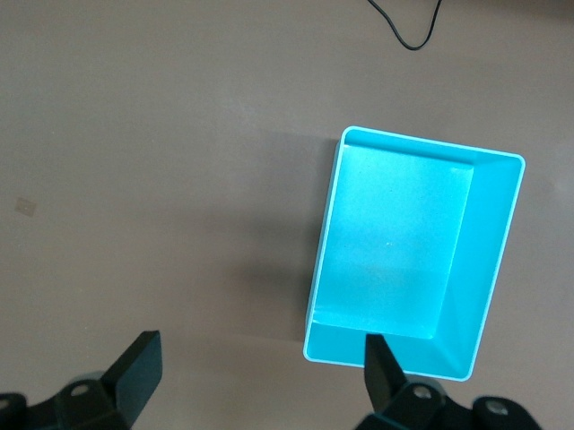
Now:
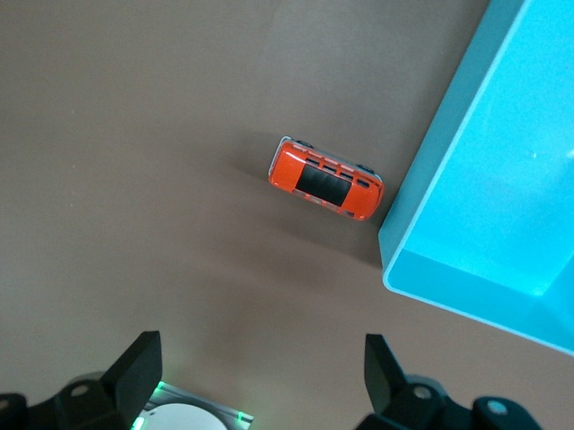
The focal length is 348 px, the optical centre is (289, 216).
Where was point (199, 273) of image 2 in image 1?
[195, 386]
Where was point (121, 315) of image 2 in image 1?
out of view
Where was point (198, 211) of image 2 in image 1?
[184, 340]
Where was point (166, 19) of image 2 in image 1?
[137, 223]
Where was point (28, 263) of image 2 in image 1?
hidden
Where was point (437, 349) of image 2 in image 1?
hidden
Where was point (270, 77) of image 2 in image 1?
[212, 241]
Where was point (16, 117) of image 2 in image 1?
[43, 308]
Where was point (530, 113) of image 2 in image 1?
[381, 222]
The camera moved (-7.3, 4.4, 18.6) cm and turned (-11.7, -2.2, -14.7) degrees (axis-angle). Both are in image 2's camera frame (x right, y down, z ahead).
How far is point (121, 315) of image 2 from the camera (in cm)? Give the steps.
Same point in image 1: out of view, so can't triangulate
Depth by eye ≈ 47.9 cm
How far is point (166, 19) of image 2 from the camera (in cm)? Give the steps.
Same point in image 1: (137, 223)
Lens distortion: small
Without the rotation = (137, 223) rotated by (11.7, 2.2, 14.7) degrees = (161, 114)
Shift in y = 114 - 19 = 95 px
Pixels from centre = 114 - 216 = -102 px
Depth = (focal length · move down - pixels from centre · move ahead) / shift = (348 · 4.4 - (-102) · 18.6) / 95 = (1531.2 - (-1897.2)) / 95 = 3428.4 / 95 = 36.1 cm
